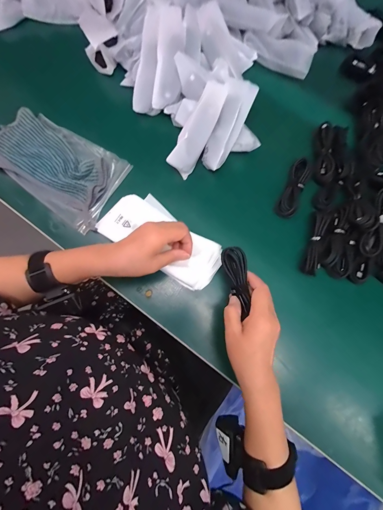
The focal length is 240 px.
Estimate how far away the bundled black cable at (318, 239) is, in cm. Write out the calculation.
Edges: (325, 210), (308, 275)
Physical span ≈ 11.3 cm
Span in the image = sqrt((325 - 308)^2 + (275 - 210)^2) = 67 px
Distance from the camera = focal length * physical span / span in the image = 240 * 11.3 / 67 = 40.5 cm
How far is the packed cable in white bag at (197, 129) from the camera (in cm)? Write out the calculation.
Edges: (220, 83), (177, 170)
Physical span ≈ 16.3 cm
Span in the image = sqrt((220 - 177)^2 + (170 - 83)^2) = 97 px
Distance from the camera = focal length * physical span / span in the image = 240 * 16.3 / 97 = 40.3 cm
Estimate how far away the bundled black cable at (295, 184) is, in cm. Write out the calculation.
Edges: (305, 158), (282, 217)
Physical span ≈ 11.2 cm
Span in the image = sqrt((305 - 282)^2 + (217 - 158)^2) = 63 px
Distance from the camera = focal length * physical span / span in the image = 240 * 11.2 / 63 = 42.7 cm
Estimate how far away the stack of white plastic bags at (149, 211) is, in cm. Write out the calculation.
Edges: (113, 205), (217, 271)
Physical span ≈ 20.2 cm
Span in the image = sqrt((217 - 113)^2 + (271 - 205)^2) = 123 px
Distance from the camera = focal length * physical span / span in the image = 240 * 20.2 / 123 = 39.4 cm
